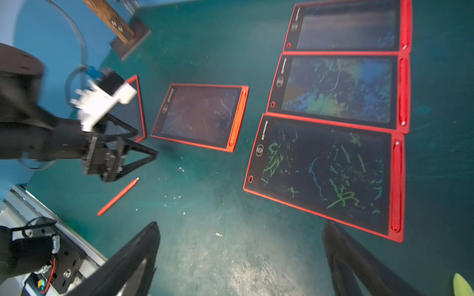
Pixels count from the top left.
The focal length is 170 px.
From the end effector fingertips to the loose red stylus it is 0.404 m.
